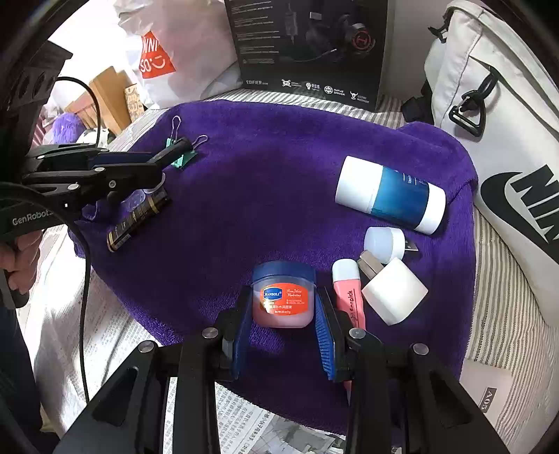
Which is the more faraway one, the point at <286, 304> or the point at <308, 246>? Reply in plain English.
Of the point at <286, 304> and the point at <308, 246>, the one sitting further away is the point at <308, 246>.
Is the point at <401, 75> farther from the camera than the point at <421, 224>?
Yes
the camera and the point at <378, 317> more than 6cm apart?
Yes
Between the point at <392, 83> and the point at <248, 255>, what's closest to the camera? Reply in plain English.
Weighing the point at <392, 83> against the point at <248, 255> for camera distance, the nearer is the point at <248, 255>.
